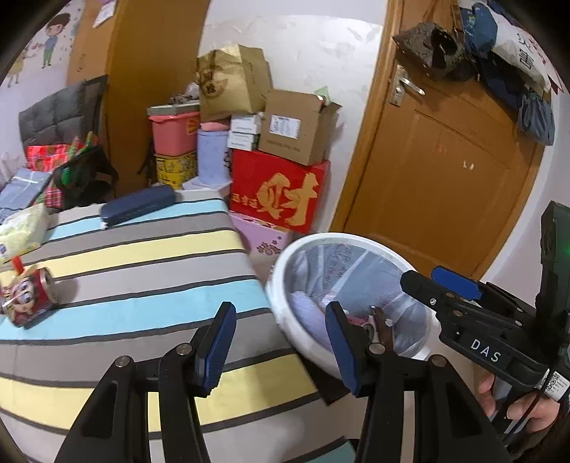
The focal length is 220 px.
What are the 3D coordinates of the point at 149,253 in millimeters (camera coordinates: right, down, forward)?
(-178, 6, 255)

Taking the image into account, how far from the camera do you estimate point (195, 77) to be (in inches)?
24.70

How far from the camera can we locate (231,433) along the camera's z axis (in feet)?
0.399

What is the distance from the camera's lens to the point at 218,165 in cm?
90.3

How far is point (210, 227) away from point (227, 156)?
2.267ft

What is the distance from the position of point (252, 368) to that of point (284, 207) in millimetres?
802

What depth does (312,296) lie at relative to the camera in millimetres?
415

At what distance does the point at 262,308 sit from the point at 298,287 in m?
0.148

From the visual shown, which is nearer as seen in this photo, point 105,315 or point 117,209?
point 105,315

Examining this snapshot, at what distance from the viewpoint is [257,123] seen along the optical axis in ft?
2.444

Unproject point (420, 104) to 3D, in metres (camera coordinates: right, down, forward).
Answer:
(0.527, -0.553, 0.573)

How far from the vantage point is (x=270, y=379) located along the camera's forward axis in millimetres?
167

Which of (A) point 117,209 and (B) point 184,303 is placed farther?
(A) point 117,209

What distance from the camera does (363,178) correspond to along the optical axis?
2.781 feet

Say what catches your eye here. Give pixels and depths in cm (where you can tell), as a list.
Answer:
- pale packet [21,228]
- striped bed [143,249]: 25.8 cm
- dark blue case [137,205]: 30.4 cm

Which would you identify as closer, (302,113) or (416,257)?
(302,113)

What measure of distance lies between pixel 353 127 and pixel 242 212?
633 millimetres

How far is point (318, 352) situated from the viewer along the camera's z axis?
189 millimetres
